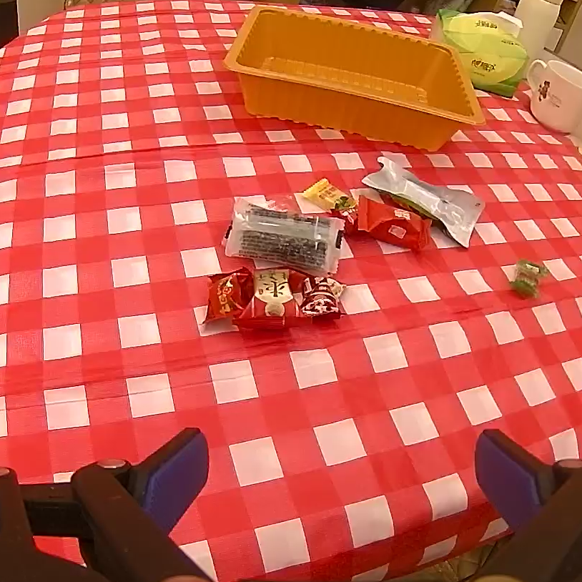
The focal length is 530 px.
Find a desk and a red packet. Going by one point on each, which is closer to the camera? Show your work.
Desk: pixel (71, 284), depth ≈ 35.6 cm
Red packet: pixel (392, 222), depth ≈ 44.0 cm
Comparison: 35.6 < 44.0
Closer: desk
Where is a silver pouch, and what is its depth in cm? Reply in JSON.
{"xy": [428, 198], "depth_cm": 47.7}
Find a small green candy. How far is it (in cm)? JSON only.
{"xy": [530, 277], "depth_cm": 45.4}
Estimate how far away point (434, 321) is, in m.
0.404
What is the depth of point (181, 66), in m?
0.581
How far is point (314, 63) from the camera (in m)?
0.647
